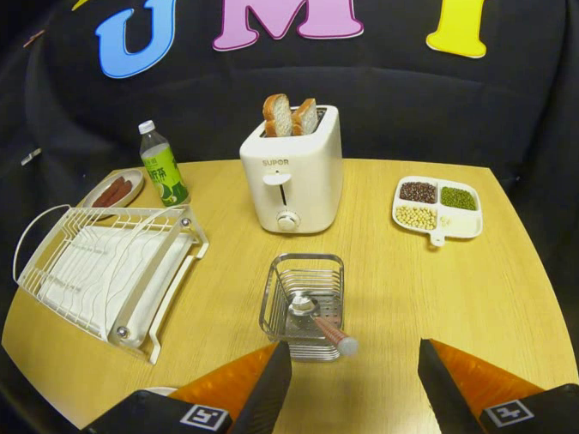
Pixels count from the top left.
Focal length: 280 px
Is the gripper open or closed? It is open.
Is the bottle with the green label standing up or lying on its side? The bottle is standing upright.
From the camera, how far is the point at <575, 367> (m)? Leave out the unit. 0.147
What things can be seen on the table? A toaster with bread, a bottle, a plate of sausages, a white rack, a wire basket holding a utensil, and a divided dish of beans and grains.
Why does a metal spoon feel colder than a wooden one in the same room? Metal conducts heat away from your hand faster than wood does.
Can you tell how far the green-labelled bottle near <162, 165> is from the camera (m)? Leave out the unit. 0.486
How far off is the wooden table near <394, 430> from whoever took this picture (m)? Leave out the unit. 0.184
